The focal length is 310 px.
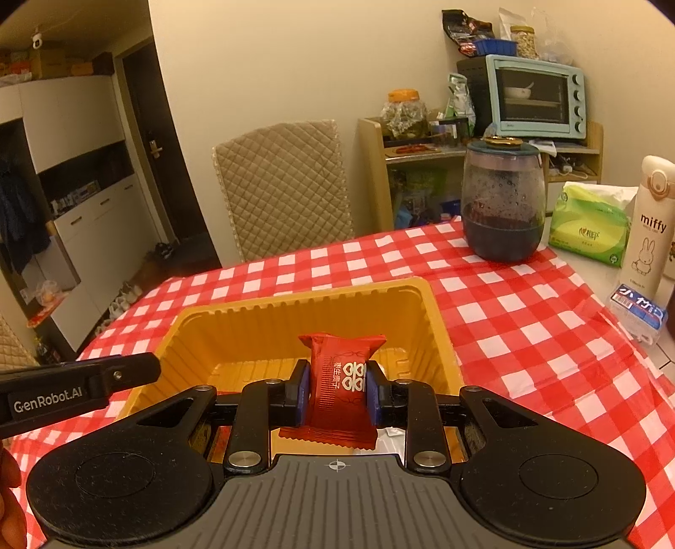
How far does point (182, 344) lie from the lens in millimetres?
309

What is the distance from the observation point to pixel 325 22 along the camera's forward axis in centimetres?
89.3

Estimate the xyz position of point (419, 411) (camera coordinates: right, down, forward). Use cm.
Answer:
(2.2, 3.2, 7.7)

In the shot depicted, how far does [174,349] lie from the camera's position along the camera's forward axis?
0.964ft

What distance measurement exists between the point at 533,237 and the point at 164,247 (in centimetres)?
308.1

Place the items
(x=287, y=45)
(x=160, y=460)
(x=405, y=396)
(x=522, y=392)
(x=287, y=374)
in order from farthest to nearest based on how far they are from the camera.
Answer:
(x=287, y=45), (x=287, y=374), (x=522, y=392), (x=405, y=396), (x=160, y=460)

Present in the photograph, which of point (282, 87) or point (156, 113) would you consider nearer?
point (282, 87)

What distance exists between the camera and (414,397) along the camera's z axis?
0.283 feet

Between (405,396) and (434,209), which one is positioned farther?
(434,209)

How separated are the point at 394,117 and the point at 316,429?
1.093 metres

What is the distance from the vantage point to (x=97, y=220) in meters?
1.908

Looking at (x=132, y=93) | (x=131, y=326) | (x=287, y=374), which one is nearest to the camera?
(x=287, y=374)

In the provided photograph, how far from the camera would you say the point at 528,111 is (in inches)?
32.77

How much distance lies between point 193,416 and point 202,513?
3.5 cm

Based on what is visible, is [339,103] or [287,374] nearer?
[287,374]

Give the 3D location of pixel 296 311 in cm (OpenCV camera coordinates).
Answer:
(-4.0, 2.0, 31.5)

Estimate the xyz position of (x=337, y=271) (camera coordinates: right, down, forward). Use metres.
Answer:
(0.001, -0.029, 0.466)

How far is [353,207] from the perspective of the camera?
127.0 centimetres

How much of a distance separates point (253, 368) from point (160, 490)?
29.8 centimetres

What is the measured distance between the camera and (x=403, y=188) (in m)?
1.208

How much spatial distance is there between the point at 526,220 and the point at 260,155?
34.70 inches

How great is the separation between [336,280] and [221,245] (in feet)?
3.581

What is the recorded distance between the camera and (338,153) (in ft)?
3.258
